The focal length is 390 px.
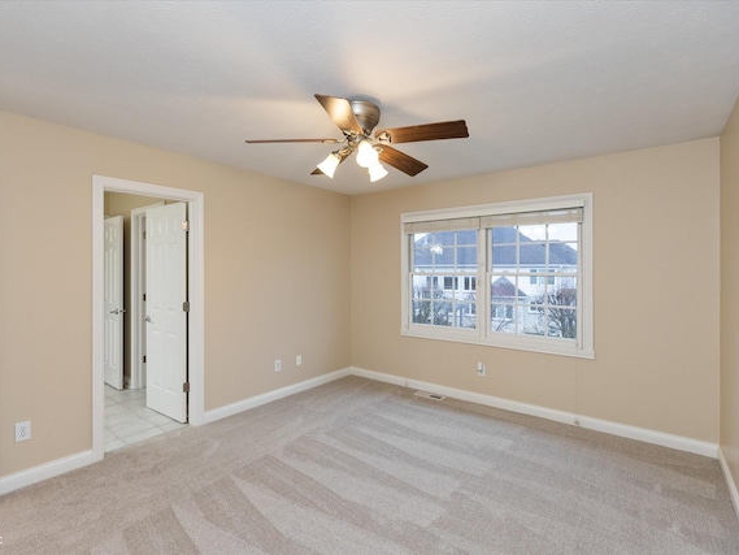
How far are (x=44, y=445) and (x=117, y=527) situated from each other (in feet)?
3.15

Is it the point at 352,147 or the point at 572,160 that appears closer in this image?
the point at 352,147

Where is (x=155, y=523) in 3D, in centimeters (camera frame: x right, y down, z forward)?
(-120, 137, 217)

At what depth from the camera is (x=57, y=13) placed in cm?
152

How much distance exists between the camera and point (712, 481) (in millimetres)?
2693

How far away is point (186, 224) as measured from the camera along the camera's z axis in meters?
3.53

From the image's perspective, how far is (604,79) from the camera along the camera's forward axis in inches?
83.8

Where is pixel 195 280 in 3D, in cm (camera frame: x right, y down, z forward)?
(-158, 2, 351)

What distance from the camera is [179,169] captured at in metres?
3.34

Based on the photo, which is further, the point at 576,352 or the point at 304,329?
the point at 304,329

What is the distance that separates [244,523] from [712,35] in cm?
328

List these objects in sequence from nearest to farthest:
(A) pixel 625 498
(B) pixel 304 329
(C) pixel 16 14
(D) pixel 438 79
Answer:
(C) pixel 16 14
(D) pixel 438 79
(A) pixel 625 498
(B) pixel 304 329

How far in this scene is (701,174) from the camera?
3068 millimetres

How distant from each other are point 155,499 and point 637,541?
2.73 m

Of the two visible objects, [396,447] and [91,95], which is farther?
[396,447]

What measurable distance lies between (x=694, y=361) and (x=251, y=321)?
3.81 meters

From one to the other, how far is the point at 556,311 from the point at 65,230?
4.13 meters

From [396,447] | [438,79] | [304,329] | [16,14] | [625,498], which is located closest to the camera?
[16,14]

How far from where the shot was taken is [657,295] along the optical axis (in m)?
3.26

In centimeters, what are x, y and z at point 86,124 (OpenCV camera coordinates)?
(-194, -105, 264)

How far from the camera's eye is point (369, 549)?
2015 mm

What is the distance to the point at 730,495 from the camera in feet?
8.26

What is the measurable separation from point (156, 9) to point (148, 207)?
9.50 ft
